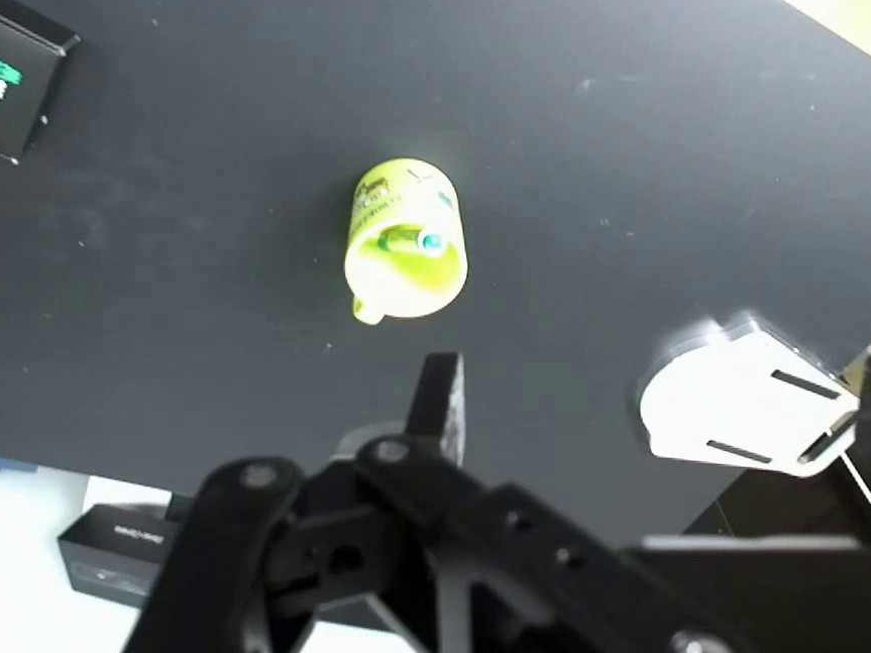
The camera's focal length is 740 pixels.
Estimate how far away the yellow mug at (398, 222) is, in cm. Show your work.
Real span ≈ 12.3 cm
Edges: (389, 160), (414, 316)
Span in the image = √((414 − 389)² + (316 − 160)²) = 158 px
Distance from the camera = focal length × real span / span in the image = 740 × 12.3 / 158 = 57.6 cm
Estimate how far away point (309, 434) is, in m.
0.760
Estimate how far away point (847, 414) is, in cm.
83.5
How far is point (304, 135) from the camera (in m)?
0.566
